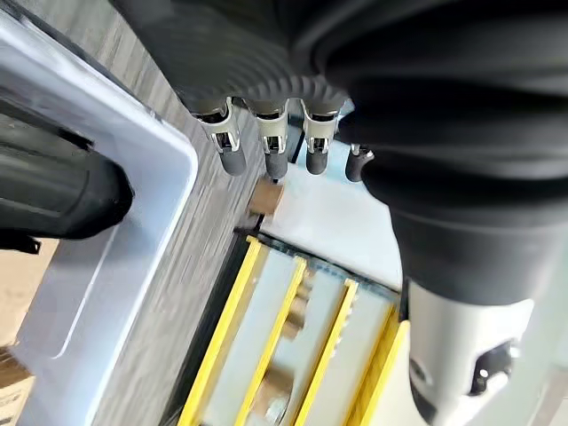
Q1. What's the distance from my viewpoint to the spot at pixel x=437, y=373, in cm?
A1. Roughly 6.8cm from the viewpoint.

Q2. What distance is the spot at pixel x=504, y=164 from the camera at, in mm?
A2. It's roughly 49mm from the lens.

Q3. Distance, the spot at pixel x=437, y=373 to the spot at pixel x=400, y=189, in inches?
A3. About 1.8in apart.

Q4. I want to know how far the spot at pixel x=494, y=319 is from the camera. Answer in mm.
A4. 60mm from the camera.

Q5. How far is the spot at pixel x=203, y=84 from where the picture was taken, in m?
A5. Roughly 0.091m.

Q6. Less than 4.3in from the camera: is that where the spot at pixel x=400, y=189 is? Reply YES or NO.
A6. YES

